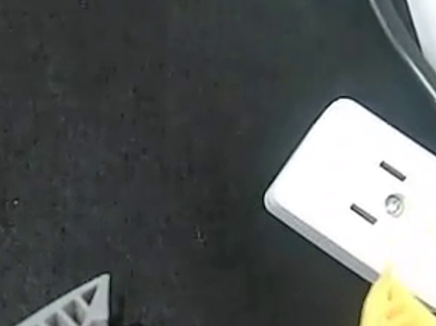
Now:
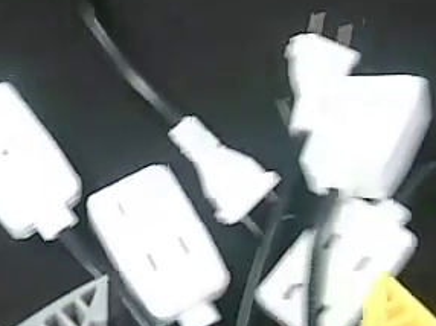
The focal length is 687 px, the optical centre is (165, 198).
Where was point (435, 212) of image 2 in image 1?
out of view
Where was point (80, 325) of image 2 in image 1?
on the gripper
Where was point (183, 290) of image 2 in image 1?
out of view
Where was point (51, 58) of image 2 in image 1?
out of view
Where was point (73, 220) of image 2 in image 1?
out of view
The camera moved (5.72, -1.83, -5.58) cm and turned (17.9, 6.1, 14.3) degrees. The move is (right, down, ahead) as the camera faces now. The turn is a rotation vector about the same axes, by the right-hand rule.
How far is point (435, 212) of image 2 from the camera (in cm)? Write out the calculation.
Match in image 1: out of view, so can't triangulate
Depth by eye: about 25.1 cm
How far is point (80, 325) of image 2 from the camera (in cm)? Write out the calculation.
Match in image 1: it moves with the camera, so can't triangulate
Depth by eye: about 11.8 cm
